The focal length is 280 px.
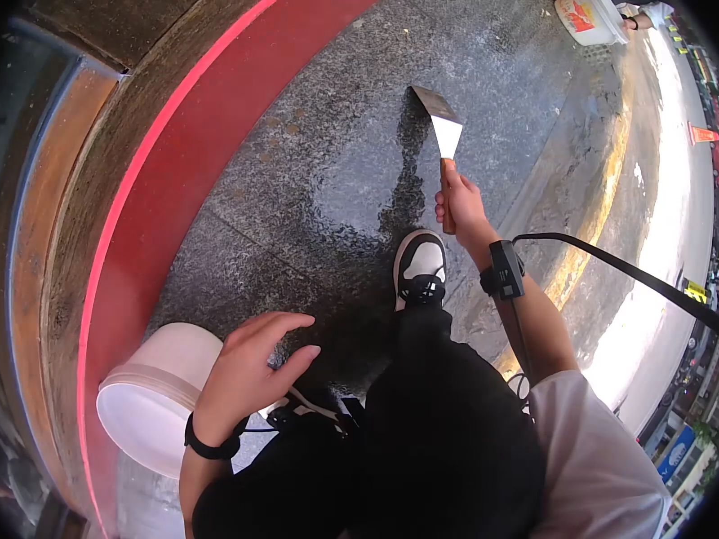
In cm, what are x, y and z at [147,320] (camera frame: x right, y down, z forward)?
(-42.7, 10.4, 42.9)

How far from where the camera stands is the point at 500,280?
0.298 metres

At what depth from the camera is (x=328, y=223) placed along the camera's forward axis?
46.9cm

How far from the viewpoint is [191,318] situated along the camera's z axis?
452 millimetres

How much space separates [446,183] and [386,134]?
0.145m

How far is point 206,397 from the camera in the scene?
210mm

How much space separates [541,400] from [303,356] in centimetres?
23.2

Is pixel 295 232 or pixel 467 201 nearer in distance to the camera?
pixel 467 201

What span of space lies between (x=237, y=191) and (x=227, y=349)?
0.959 ft

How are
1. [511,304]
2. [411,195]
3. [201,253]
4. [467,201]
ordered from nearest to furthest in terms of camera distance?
[511,304], [467,201], [201,253], [411,195]

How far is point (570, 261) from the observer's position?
80.2cm

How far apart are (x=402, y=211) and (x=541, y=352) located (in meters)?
0.338

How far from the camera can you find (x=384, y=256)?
51.0 cm

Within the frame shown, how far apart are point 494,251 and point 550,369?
0.156 meters

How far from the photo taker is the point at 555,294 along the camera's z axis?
32.16 inches

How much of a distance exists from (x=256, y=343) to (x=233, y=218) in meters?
0.283

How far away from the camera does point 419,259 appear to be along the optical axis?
18.23 inches

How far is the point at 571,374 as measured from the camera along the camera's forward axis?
0.207 meters

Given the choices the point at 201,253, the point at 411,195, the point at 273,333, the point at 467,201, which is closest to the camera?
the point at 273,333

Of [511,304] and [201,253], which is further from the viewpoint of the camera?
[201,253]

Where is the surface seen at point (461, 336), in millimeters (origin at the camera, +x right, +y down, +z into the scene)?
(312, 202, 784)

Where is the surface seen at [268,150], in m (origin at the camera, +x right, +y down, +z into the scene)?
(-0.150, -0.199, 0.410)
